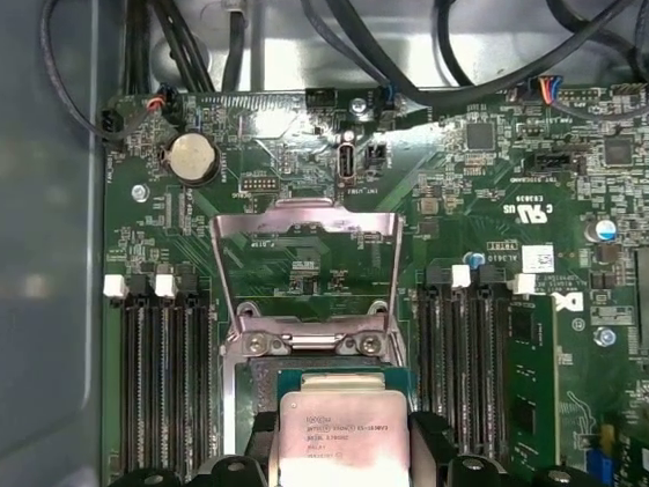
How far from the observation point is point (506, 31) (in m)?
0.214

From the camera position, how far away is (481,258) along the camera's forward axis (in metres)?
0.185

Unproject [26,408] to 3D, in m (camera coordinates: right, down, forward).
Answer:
(-0.098, 0.054, 0.147)

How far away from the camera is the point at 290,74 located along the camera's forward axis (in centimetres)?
21.5

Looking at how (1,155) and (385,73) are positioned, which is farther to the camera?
(385,73)

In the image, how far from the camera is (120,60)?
21.5cm

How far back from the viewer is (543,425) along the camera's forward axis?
159 mm

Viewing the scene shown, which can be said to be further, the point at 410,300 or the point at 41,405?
the point at 410,300

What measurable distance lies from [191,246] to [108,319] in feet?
0.152

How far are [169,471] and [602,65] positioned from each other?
9.27 inches

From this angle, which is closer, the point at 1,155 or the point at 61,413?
the point at 1,155

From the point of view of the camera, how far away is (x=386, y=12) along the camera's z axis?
0.709ft

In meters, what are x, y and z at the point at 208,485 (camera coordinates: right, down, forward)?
(-0.028, 0.058, 0.107)

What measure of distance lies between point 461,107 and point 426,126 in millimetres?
17

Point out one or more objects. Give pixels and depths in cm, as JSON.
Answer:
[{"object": "thin silver-grey cpu cover", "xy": [304, 218], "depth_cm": 19.4}]

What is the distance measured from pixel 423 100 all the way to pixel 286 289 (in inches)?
3.73

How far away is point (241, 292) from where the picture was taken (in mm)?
193

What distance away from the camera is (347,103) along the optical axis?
0.199 metres
